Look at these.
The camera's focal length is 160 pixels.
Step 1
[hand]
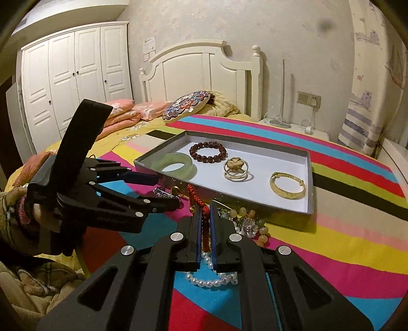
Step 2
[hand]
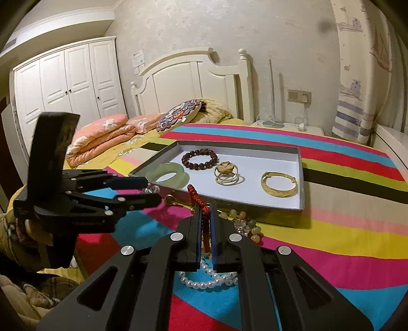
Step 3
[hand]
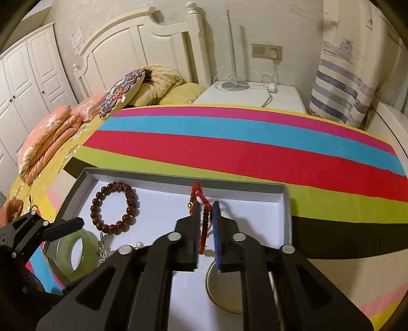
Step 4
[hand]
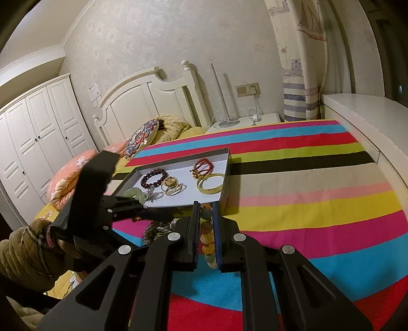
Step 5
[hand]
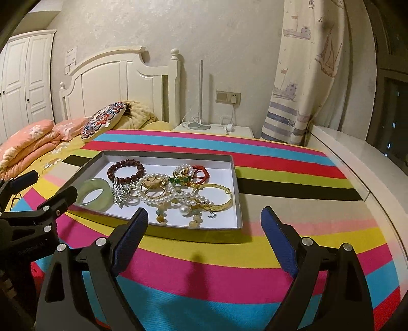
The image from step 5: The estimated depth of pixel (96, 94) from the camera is 110 cm.
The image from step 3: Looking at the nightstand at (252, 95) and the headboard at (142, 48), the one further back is the headboard.
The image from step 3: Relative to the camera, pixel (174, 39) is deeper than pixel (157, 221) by 55 cm.
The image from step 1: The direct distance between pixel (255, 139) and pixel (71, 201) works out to 41 cm.
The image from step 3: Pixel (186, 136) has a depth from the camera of 27 cm.
